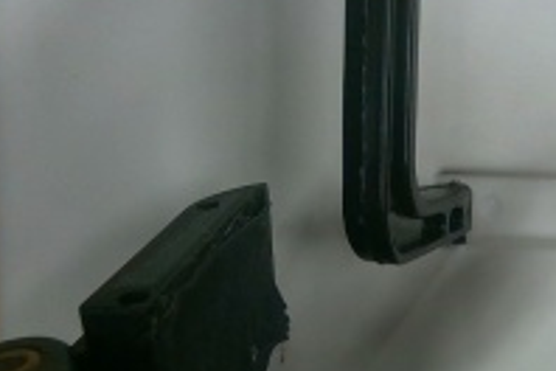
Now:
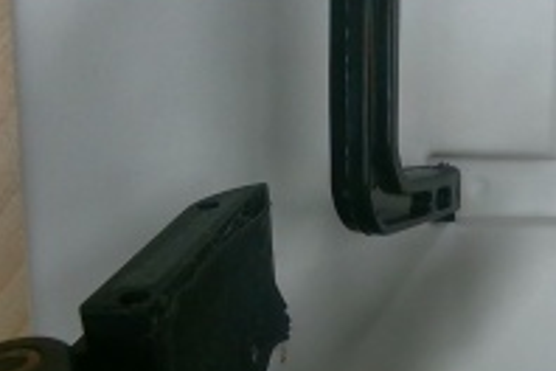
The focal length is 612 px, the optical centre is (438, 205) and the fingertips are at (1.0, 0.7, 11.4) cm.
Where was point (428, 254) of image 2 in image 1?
[437, 278]
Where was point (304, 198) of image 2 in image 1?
[308, 217]
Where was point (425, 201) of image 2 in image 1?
[438, 224]
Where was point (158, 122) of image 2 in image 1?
[146, 130]
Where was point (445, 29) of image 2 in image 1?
[458, 41]
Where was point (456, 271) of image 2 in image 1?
[466, 294]
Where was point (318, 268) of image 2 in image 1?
[322, 292]
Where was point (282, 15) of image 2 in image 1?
[284, 19]
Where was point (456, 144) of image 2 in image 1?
[467, 161]
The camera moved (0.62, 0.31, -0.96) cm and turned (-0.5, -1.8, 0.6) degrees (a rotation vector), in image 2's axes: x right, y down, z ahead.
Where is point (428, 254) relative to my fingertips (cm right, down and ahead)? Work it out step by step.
In image 1: (437, 278)
Lens distortion: small
Without the rotation = (437, 278) rotated by (0.5, 1.8, -0.6) degrees = (457, 273)
Shift in x = 457 - 428 = 29 px
Pixels from centre = 457 - 438 = 19 px
Depth = (focal length * move right - pixels from centre * move ahead) / shift = (612 * 0.62 - 19 * (-0.96)) / 29 = (379.44 - (-18.24)) / 29 = 397.68 / 29 = 13.7 cm
Right of the camera = (x - centre x) * depth / focal length = (428 - 438) * 13.7 / 612 = -0.2 cm
Down from the camera = (y - centre y) * depth / focal length = (254 - 205) * 13.7 / 612 = 1.1 cm
From the fingertips = (right, down, depth) - fingertips = (-0.2, 1.1, 13.7) - (1.0, 0.7, 11.4) = (-1.2, 0.4, 2.3) cm
Between the fingers? no
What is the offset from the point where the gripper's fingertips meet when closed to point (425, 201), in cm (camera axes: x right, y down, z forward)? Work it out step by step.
In image 1: (438, 224)
Lens distortion: small
Without the rotation = (438, 224) rotated by (0.5, 1.8, -0.6) degrees = (457, 219)
Shift in x = 457 - 425 = 32 px
Pixels from centre = 457 - 438 = 19 px
Depth = (focal length * move right - pixels from centre * move ahead) / shift = (612 * 0.62 - 19 * (-0.96)) / 32 = (379.44 - (-18.24)) / 32 = 397.68 / 32 = 12.4 cm
Right of the camera = (x - centre x) * depth / focal length = (425 - 438) * 12.4 / 612 = -0.3 cm
Down from the camera = (y - centre y) * depth / focal length = (201 - 205) * 12.4 / 612 = -0.1 cm
From the fingertips = (right, down, depth) - fingertips = (-0.3, -0.1, 12.4) - (1.0, 0.7, 11.4) = (-1.3, -0.8, 1.0) cm
Between the fingers? maybe
